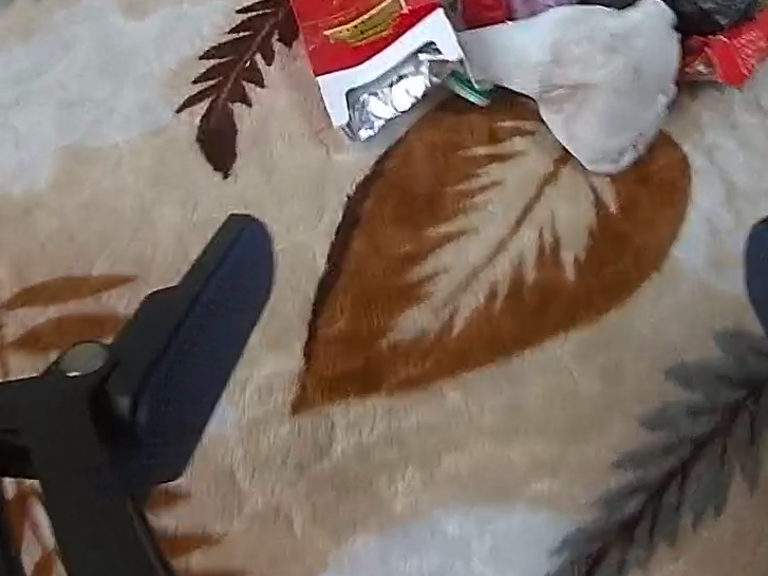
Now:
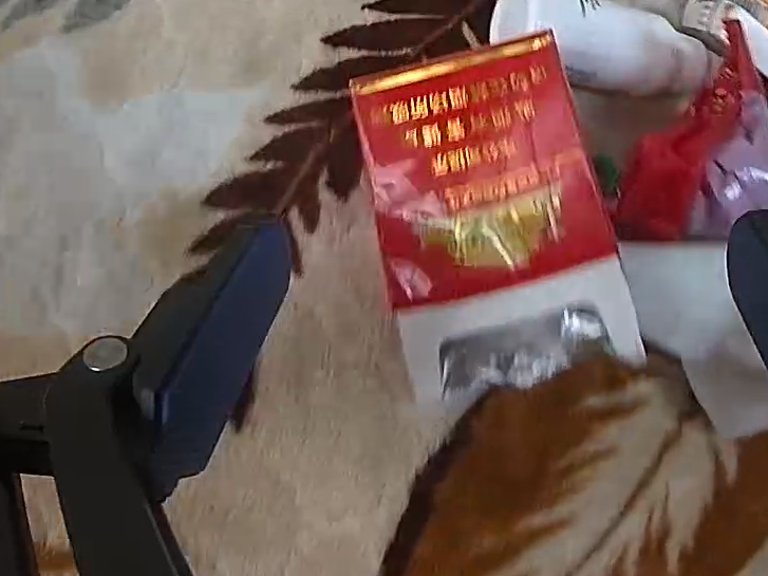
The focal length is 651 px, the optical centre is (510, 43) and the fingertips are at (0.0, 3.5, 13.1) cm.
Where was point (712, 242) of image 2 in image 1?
[532, 17]
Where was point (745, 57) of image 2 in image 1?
out of view
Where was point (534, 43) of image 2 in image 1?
out of view
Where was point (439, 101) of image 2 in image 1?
out of view
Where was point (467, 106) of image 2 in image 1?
out of view
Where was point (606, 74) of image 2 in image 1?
out of view
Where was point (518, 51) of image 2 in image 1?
out of view
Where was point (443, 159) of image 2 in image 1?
out of view
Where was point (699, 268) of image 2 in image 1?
[525, 34]
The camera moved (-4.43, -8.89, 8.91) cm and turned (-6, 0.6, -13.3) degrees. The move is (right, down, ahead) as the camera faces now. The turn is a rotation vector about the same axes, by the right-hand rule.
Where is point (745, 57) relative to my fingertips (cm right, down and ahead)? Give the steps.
Same point in image 1: out of view, so can't triangulate
Depth by eye ≈ 19.4 cm
Right of the camera ≈ 7.3 cm
Down from the camera ≈ 0.5 cm
Offset = (right, down, depth) - fingertips = (7.3, 0.5, 19.4) - (0.0, 3.5, 13.1) = (7.3, -3.0, 6.3) cm
Is that point where the fingertips would close? no
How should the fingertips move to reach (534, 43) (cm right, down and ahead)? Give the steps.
Same point in image 1: out of view, so can't triangulate
Depth by eye ≈ 16.5 cm
Right of the camera = (x - centre x) · depth / focal length = (534 - 510) · 16.5 / 651 = 0.6 cm
Down from the camera = (y - centre y) · depth / focal length = (43 - 43) · 16.5 / 651 = 0.0 cm
Offset = (right, down, depth) - fingertips = (0.6, 0.0, 16.5) - (0.0, 3.5, 13.1) = (0.6, -3.5, 3.4) cm
Is that point where the fingertips would close? no
